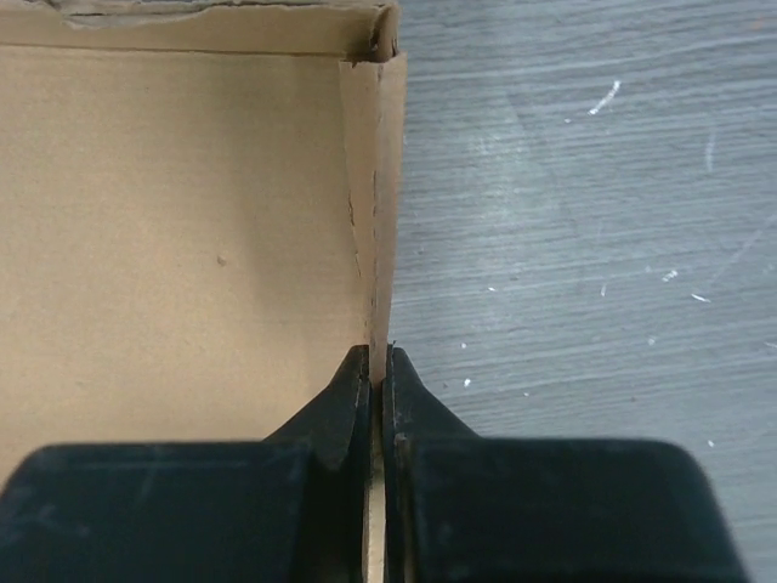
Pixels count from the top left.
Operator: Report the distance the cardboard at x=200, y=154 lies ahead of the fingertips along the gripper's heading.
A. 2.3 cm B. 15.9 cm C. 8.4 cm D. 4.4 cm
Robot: D.
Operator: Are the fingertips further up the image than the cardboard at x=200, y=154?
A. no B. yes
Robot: A.
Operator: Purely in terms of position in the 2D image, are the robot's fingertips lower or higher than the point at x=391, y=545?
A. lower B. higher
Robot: B.
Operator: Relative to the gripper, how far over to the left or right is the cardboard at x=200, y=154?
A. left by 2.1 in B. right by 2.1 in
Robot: A.
